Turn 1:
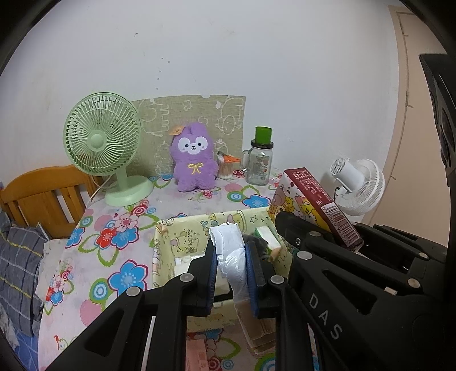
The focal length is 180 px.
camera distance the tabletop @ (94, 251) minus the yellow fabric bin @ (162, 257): 3 in
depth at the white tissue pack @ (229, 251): 4 in
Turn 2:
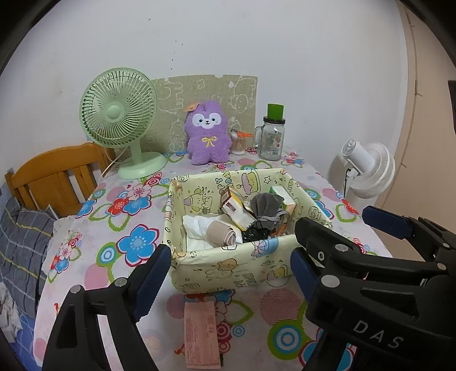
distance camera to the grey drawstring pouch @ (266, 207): 9 in
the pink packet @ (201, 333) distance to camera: 6 in
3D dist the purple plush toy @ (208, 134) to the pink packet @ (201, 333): 19 in
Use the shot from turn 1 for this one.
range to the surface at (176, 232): 11 in
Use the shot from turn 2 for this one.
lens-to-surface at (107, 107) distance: 12 in
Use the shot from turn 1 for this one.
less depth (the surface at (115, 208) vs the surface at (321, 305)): The surface at (321, 305)
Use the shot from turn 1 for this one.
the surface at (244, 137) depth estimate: 25 in
